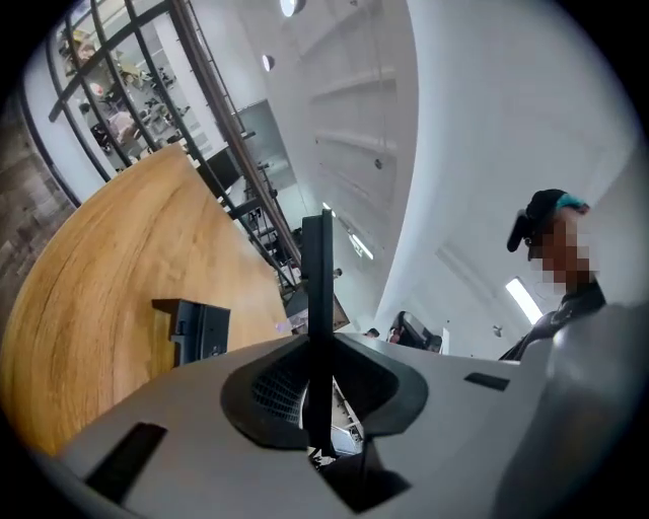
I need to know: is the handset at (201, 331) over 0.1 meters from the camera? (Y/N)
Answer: Y
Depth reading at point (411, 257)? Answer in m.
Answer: 2.18
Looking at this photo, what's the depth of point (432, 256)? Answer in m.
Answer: 2.63
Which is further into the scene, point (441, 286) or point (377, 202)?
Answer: point (377, 202)
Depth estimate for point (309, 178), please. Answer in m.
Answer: 5.86
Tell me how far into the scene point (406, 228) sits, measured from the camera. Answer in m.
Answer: 1.51
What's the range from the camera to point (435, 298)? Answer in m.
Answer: 3.00
